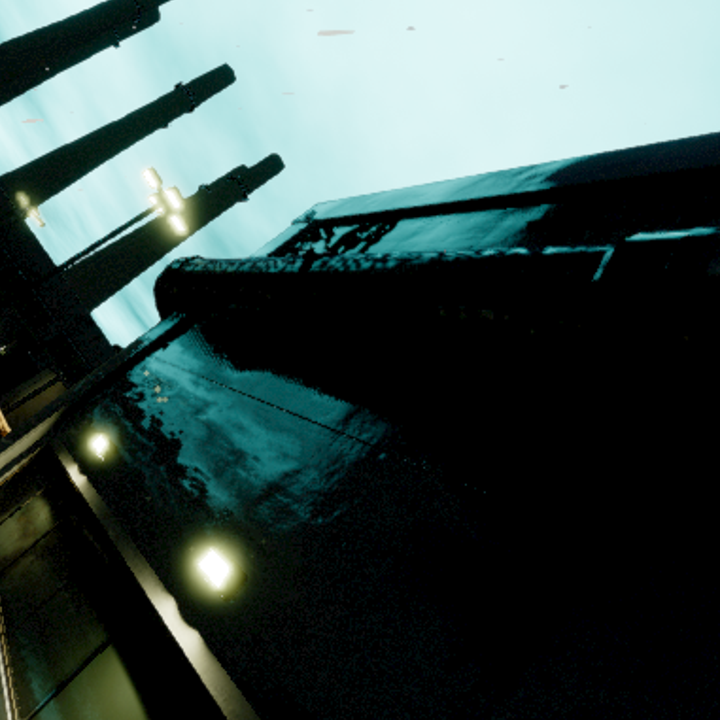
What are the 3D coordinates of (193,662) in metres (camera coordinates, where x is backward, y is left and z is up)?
(-5.12, 1.39, -2.40)

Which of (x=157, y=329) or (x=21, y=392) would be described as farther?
(x=21, y=392)

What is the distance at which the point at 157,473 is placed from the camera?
794cm

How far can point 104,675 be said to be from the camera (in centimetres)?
561

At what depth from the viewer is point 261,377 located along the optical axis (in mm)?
8919

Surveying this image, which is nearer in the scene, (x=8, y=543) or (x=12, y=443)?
(x=8, y=543)

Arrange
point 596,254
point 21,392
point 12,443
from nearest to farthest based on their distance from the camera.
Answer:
point 596,254, point 12,443, point 21,392

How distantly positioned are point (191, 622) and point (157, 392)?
18.1 ft

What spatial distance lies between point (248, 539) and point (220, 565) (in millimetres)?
485

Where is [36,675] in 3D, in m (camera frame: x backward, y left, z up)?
(-5.99, 3.20, -3.06)

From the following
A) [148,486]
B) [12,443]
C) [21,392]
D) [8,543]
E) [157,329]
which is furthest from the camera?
[21,392]

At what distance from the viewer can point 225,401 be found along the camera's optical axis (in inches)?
346

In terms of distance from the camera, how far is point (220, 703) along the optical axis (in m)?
4.71

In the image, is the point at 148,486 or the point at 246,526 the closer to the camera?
the point at 246,526

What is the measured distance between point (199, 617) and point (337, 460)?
76.7 inches

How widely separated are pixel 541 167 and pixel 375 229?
345 cm

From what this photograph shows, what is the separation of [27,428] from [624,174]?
11091 millimetres

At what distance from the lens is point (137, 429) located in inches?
370

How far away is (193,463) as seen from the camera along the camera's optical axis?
773 centimetres

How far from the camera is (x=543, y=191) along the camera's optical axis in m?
9.25

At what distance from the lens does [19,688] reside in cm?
594

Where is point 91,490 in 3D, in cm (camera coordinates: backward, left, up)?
(-839, 382, -182)

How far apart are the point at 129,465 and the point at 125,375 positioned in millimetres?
3896
